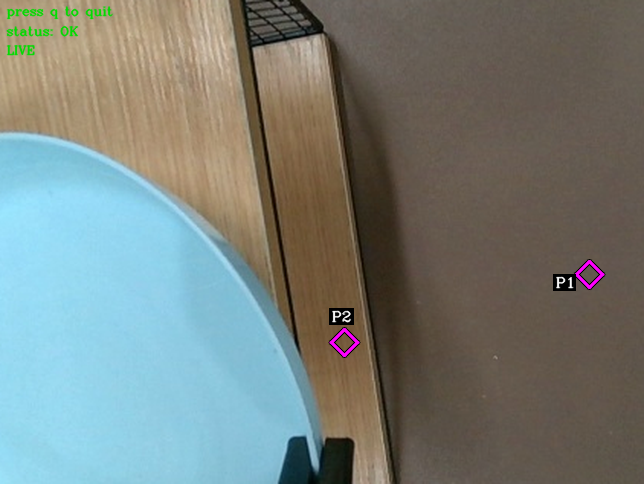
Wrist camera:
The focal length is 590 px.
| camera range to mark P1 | 0.32 metres |
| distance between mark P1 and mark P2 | 0.15 metres |
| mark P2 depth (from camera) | 0.35 metres |
